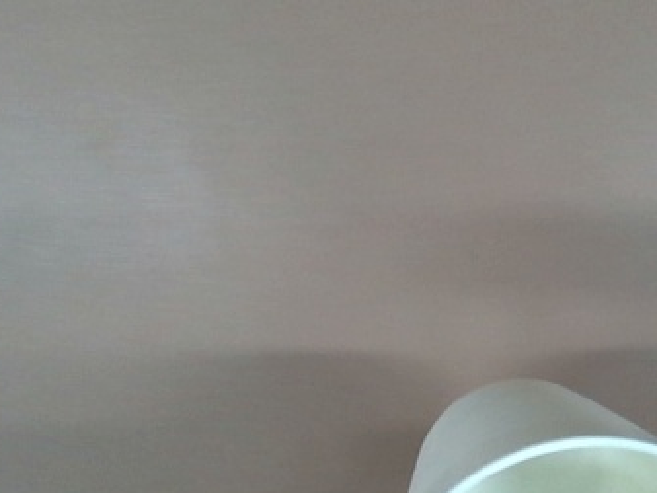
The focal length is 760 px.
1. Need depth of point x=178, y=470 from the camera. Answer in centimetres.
Approx. 27.9 centimetres
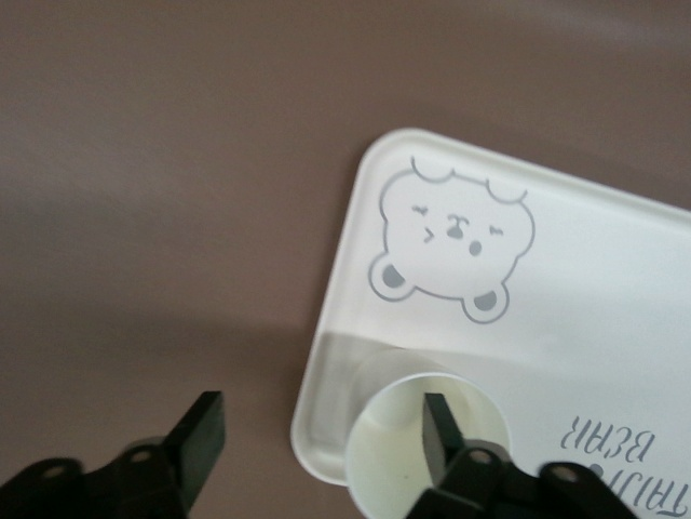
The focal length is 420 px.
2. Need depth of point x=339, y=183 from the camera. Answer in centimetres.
Approx. 25.9 centimetres
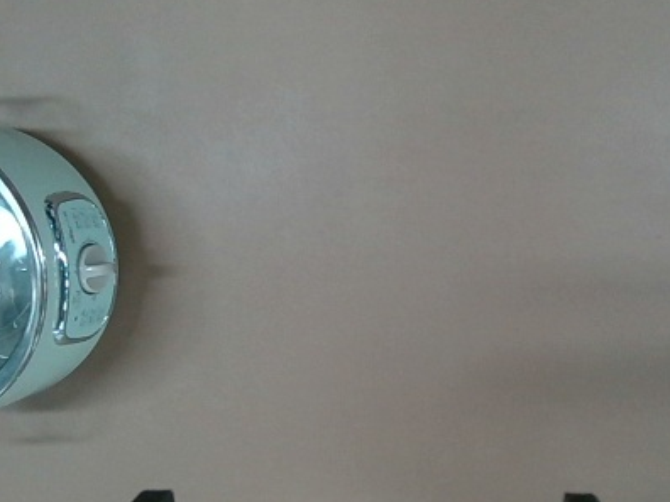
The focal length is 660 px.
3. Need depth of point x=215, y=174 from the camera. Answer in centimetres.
Approx. 62.0 centimetres
